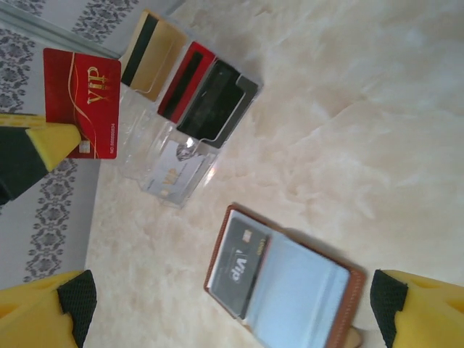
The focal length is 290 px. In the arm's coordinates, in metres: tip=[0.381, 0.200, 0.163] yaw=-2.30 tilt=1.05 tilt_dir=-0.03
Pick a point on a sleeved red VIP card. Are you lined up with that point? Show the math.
Sleeved red VIP card: pixel (81, 81)
Spot straight below the gripper: (399, 269)
Error right in the image ≈ -0.151 m
Error up in the image ≈ 0.142 m
Image right, in the arm's axes = (cos(yaw), sin(yaw)) = (cos(-2.30), sin(-2.30)) = (-0.666, -0.746)
Image up, in the arm's axes = (-sin(yaw), cos(yaw)) = (0.746, -0.666)
Move = error right × image right + error up × image up = -0.151 × (-0.666, -0.746) + 0.142 × (0.746, -0.666) = (0.206, 0.018) m
Goal = tip + move = (0.381, 0.200) + (0.206, 0.018) = (0.587, 0.218) m
Distance to move = √(0.206² + 0.018²) = 0.207 m
Lined up (within 0.02 m)? 0.207 ≥ 0.02, so no
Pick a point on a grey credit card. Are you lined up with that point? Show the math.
Grey credit card: pixel (242, 253)
Spot straight below the gripper: (399, 269)
Error right in the image ≈ -0.138 m
Error up in the image ≈ 0.012 m
Image right, in the arm's axes = (cos(yaw), sin(yaw)) = (cos(-2.30), sin(-2.30)) = (-0.666, -0.746)
Image up, in the arm's axes = (-sin(yaw), cos(yaw)) = (0.746, -0.666)
Move = error right × image right + error up × image up = -0.138 × (-0.666, -0.746) + 0.012 × (0.746, -0.666) = (0.101, 0.095) m
Goal = tip + move = (0.381, 0.200) + (0.101, 0.095) = (0.482, 0.295) m
Distance to move = √(0.101² + 0.095²) = 0.139 m
Lined up (within 0.02 m)? 0.139 ≥ 0.02, so no
